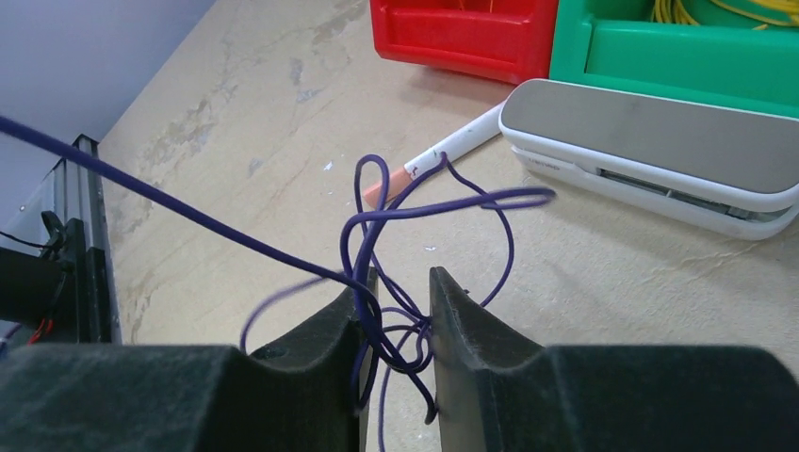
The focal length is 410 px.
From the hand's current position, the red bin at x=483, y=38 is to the right.
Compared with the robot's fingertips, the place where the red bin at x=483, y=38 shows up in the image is higher.
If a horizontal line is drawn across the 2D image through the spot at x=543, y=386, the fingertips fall above it.
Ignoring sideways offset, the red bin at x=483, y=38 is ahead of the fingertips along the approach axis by 11.2 centimetres.
